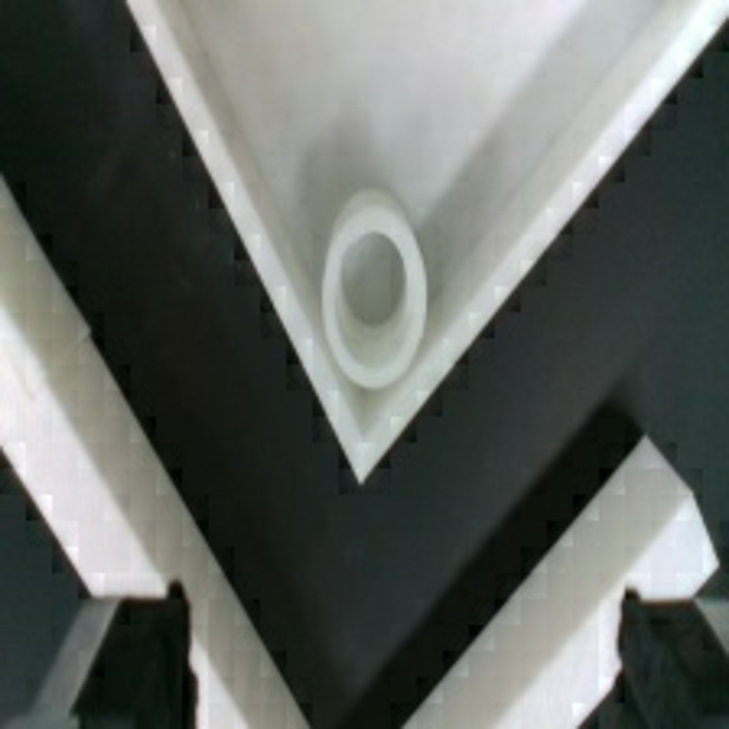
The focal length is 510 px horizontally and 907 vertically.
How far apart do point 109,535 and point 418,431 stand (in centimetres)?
11.0

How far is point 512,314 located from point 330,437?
74 millimetres

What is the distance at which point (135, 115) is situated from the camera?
6.88 inches

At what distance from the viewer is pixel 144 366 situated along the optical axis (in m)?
0.190

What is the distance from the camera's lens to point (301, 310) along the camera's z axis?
0.161 metres

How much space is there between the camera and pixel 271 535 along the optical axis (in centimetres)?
20.3

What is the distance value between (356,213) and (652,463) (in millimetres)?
125

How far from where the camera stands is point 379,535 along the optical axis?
0.205 meters

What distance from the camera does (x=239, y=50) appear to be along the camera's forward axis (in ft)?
0.564

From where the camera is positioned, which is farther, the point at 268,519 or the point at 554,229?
the point at 268,519

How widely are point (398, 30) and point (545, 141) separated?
0.184ft

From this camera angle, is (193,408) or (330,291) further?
(193,408)

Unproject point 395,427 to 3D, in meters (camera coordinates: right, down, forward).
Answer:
(0.008, 0.013, 0.170)

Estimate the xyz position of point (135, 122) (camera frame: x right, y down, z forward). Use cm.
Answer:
(-8.0, -4.5, 17.5)

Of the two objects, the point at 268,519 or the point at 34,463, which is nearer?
the point at 34,463

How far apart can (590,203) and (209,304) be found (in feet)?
0.458

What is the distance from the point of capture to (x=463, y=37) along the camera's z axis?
0.175m

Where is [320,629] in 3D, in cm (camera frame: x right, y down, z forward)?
(-2.0, 6.3, 21.2)

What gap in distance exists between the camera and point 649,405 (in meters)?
0.201

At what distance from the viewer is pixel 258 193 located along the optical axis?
16.6 cm

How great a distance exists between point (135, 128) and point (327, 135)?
0.213 feet
